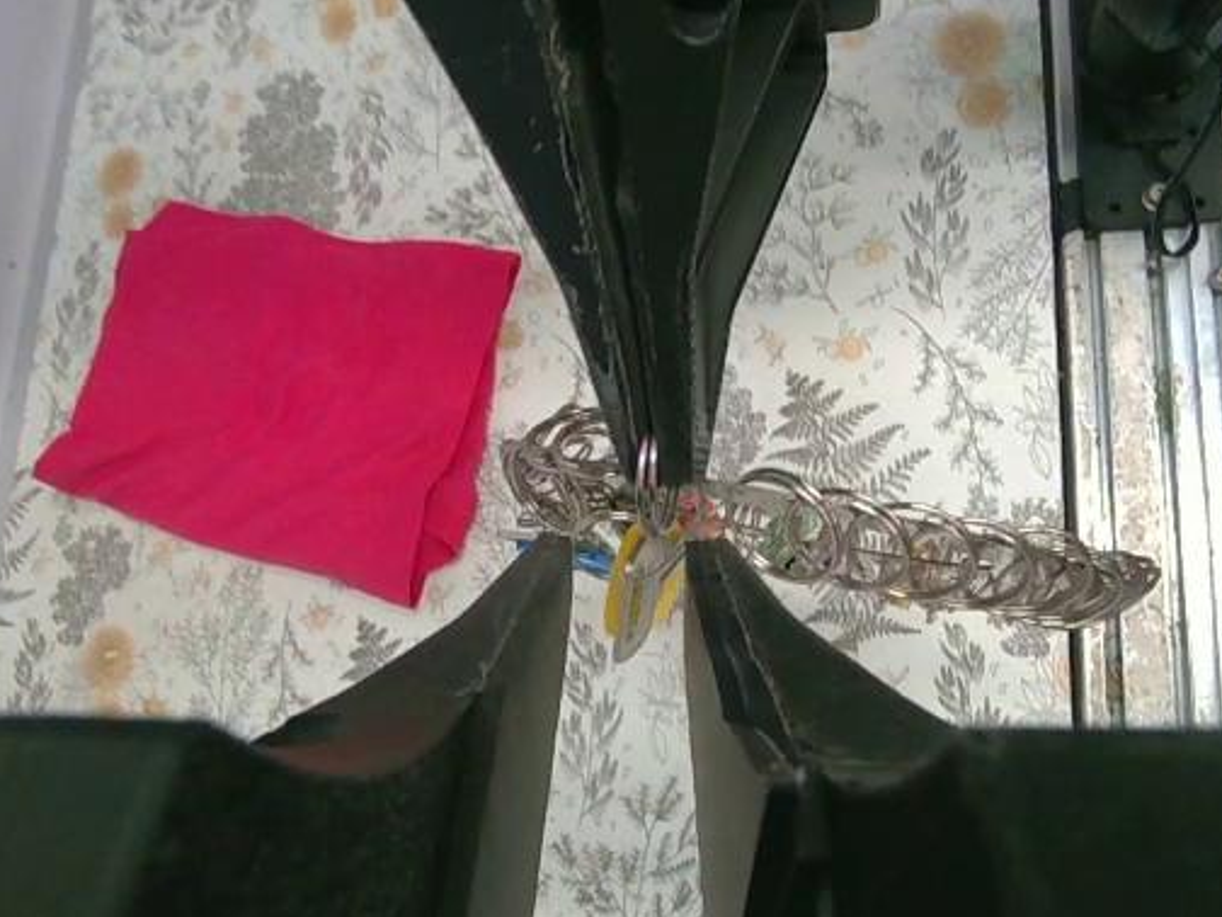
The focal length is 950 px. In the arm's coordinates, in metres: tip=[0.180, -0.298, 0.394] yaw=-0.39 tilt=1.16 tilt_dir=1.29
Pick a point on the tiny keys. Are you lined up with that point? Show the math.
Tiny keys: pixel (638, 573)
Spot straight below the gripper: (644, 568)
Error right in the image: about -0.002 m
Error up in the image: about -0.001 m
Image right, in the arm's axes = (cos(yaw), sin(yaw)) = (cos(-0.39), sin(-0.39)) = (0.925, -0.380)
Image up, in the arm's axes = (-sin(yaw), cos(yaw)) = (0.380, 0.925)
Move = error right * image right + error up * image up = -0.002 * (0.925, -0.380) + (-0.001) * (0.380, 0.925) = (-0.002, 0.000) m
Goal = tip + move = (0.180, -0.298) + (-0.002, 0.000) = (0.178, -0.298) m
Length of the move = sqrt((-0.002)^2 + 0.000^2) = 0.002 m
Lined up (within 0.02 m)? 0.002 < 0.02, so yes
